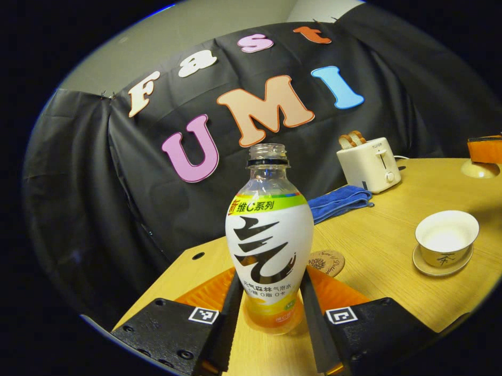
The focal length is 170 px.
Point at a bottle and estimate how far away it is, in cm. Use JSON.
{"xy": [269, 239], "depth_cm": 8.9}
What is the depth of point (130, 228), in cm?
56.1
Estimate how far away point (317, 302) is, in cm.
7.9
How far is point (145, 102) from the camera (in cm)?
62.8
